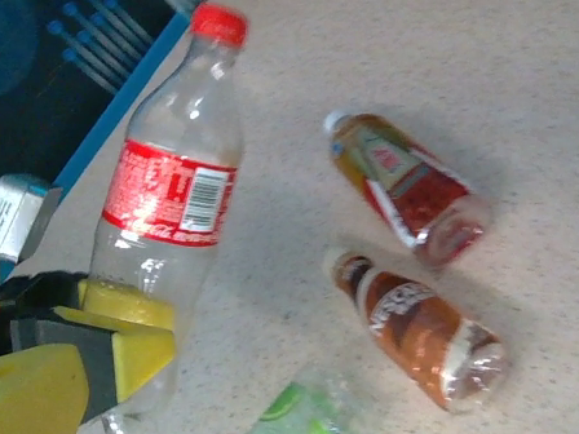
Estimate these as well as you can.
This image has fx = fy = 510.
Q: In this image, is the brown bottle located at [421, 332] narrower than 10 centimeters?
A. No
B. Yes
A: B.
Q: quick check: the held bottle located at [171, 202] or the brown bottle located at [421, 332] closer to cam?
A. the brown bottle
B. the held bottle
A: B.
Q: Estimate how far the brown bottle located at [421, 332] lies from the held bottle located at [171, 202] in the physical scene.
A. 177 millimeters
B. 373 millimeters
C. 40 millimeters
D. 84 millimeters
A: A.
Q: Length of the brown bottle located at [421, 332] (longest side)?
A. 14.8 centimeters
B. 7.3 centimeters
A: A.
